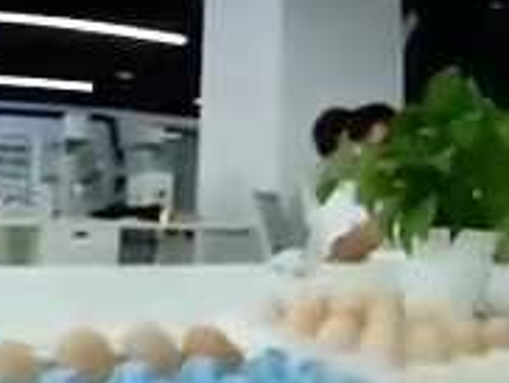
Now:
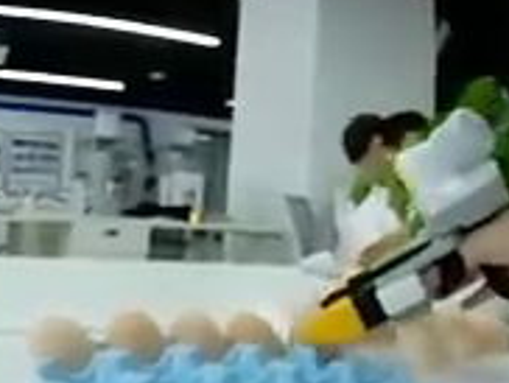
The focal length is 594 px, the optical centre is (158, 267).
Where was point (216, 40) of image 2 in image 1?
[182, 38]
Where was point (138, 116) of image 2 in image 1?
[106, 116]
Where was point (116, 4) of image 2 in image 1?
[81, 4]
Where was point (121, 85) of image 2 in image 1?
[89, 85]
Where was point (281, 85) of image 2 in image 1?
[248, 81]
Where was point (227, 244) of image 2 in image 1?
[198, 243]
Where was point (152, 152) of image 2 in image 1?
[121, 152]
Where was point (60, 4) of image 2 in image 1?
[25, 6]
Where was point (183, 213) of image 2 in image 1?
[152, 213]
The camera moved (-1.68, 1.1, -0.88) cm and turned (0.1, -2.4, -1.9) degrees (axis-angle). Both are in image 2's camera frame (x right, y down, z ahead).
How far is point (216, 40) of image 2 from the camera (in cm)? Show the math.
In image 1: (182, 38)
Lens distortion: too large to triangulate
Depth ~ 516.5 cm
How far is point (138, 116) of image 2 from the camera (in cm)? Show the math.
In image 1: (106, 116)
Lens distortion: small
Corrected for the turn = (106, 116) rotated by (-0.1, 2.4, 1.9) degrees = (136, 116)
Shift in x = 136 - 138 = -2 px, too small to triangulate
Depth ~ 584.1 cm
